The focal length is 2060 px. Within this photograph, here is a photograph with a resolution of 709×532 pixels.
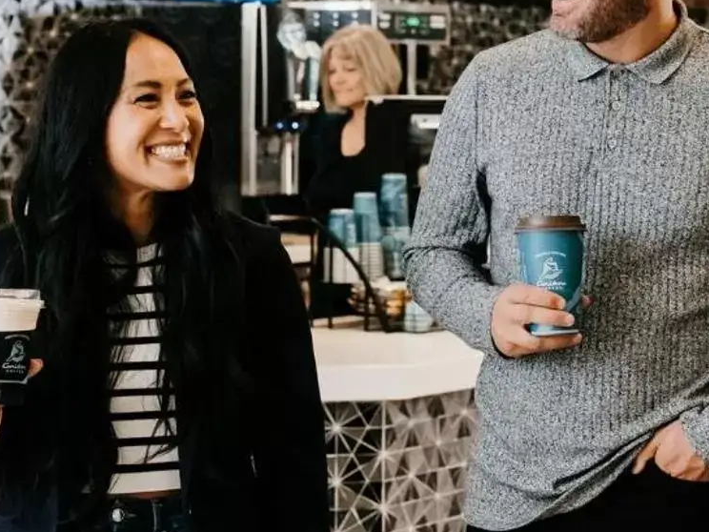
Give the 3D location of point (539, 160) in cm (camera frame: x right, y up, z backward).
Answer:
(22, 13, -248)

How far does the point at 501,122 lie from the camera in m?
2.53

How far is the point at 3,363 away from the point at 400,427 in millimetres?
2551

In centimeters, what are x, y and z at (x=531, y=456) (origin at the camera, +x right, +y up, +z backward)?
(21, -23, -245)

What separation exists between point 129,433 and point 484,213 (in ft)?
1.78

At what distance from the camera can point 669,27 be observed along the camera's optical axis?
98.9 inches

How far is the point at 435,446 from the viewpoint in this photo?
4.79 m

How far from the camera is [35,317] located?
218cm

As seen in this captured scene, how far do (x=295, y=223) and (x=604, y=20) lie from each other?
229 inches

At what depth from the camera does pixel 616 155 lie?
245cm

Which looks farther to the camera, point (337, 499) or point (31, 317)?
point (337, 499)

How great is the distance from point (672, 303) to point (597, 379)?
0.42 ft

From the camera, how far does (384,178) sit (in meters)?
5.51

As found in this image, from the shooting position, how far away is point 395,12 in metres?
8.81

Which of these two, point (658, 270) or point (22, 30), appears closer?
point (658, 270)

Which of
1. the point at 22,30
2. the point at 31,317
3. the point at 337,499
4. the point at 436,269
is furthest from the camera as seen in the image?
the point at 22,30

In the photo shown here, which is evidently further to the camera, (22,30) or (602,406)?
(22,30)

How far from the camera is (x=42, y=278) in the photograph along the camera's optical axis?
2320 millimetres

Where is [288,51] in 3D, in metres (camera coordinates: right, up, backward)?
(-0.25, 0.83, -7.99)

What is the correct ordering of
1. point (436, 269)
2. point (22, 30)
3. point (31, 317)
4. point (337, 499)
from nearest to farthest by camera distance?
point (31, 317) < point (436, 269) < point (337, 499) < point (22, 30)

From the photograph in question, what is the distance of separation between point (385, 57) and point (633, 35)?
5471 mm

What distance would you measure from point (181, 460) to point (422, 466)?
2.46 metres

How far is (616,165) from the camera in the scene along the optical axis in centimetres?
245
